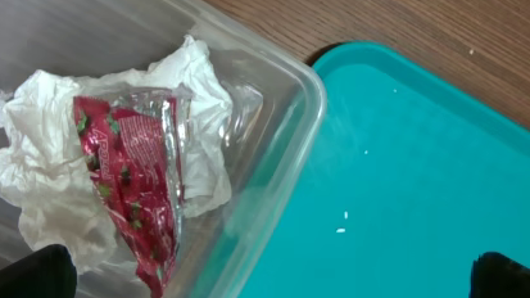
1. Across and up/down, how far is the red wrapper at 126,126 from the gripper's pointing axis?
8.3 cm to the left, 3.4 cm down
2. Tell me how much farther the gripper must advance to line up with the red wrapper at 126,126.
around 13.9 cm
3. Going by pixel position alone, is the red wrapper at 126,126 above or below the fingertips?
above
